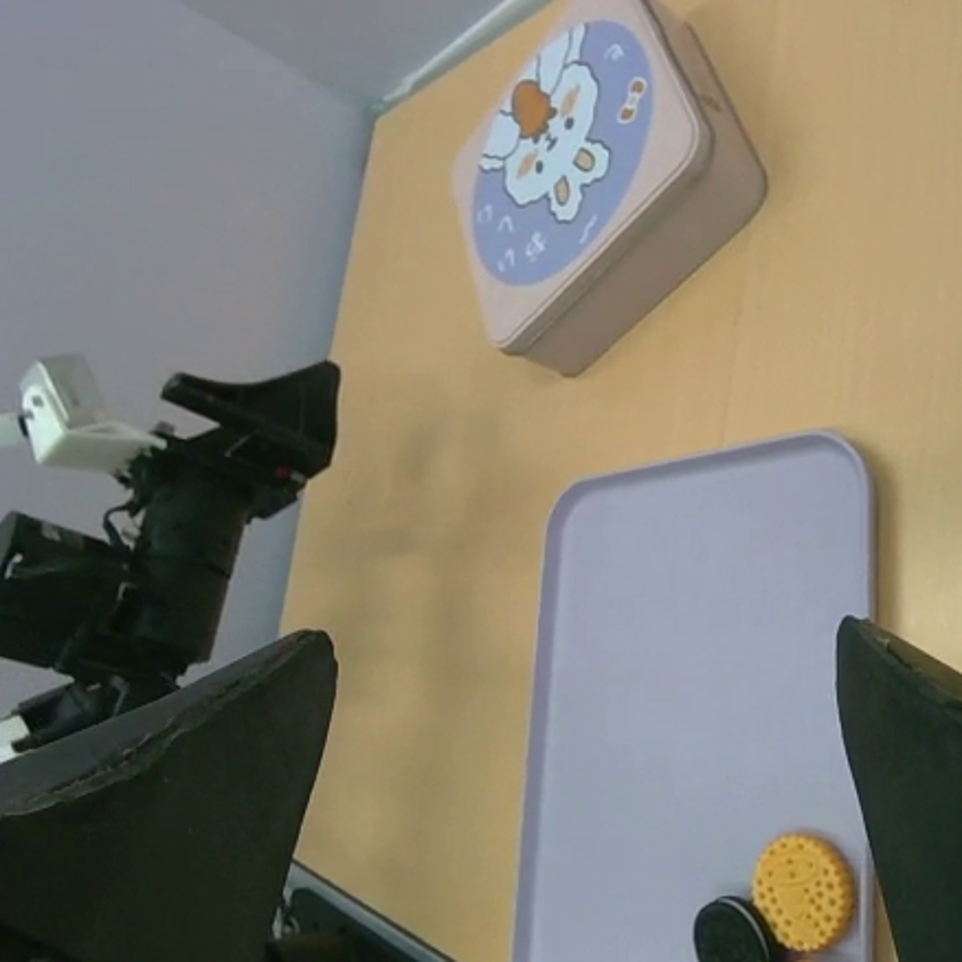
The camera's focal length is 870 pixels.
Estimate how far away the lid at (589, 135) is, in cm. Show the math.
Actual size ~ 17.1 cm
Edges: (473, 256), (670, 52)
Apparent size = sqrt((670 - 473)**2 + (256 - 52)**2) = 284 px
Distance = focal length * actual size / apparent size = 870 * 17.1 / 284 = 52.4 cm
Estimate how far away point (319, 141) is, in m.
0.86
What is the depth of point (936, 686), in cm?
10.9
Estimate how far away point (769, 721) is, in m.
0.41
